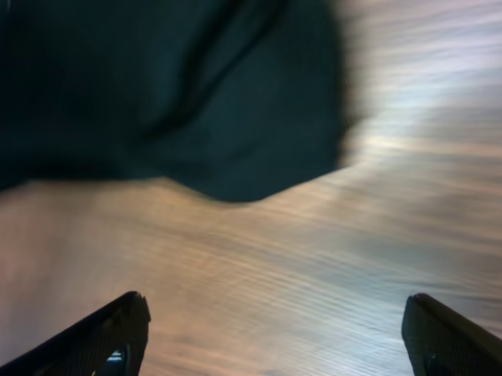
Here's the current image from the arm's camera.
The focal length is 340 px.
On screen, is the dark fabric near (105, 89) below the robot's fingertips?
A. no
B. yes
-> A.
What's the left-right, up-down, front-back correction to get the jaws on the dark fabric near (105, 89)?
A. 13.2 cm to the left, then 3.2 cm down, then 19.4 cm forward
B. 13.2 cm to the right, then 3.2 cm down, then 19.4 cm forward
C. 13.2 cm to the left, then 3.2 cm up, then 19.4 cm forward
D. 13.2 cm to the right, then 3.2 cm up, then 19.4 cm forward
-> C.
